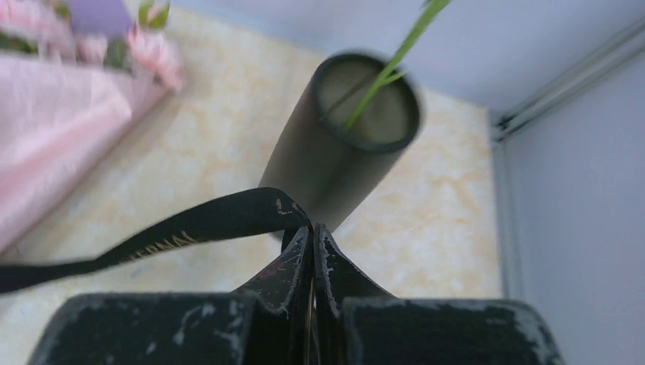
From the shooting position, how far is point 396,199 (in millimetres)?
427

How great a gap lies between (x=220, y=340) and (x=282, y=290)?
4.6cm

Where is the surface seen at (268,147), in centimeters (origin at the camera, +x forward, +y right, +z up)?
(40.1, -6.7, 4.5)

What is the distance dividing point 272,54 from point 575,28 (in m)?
0.391

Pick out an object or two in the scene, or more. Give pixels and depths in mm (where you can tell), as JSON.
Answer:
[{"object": "black ribbon", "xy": [213, 218]}, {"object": "vase", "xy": [334, 153], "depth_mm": 193}]

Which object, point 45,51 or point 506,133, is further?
point 506,133

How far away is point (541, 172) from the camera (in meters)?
0.492

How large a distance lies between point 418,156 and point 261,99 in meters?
0.229

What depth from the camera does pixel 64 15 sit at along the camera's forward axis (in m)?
0.313

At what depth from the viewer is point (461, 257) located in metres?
0.422

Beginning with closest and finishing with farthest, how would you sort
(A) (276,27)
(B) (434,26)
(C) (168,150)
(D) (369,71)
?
1. (D) (369,71)
2. (C) (168,150)
3. (B) (434,26)
4. (A) (276,27)

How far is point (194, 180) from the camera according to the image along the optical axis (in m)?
0.361

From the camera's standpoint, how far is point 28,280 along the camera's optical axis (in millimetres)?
282

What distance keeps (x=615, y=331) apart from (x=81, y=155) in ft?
1.875

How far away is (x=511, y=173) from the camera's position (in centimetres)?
53.2

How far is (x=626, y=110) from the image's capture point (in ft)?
1.298

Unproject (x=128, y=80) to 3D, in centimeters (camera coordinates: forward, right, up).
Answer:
(32.1, -19.2, 10.2)

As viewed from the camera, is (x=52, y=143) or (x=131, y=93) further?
(x=131, y=93)
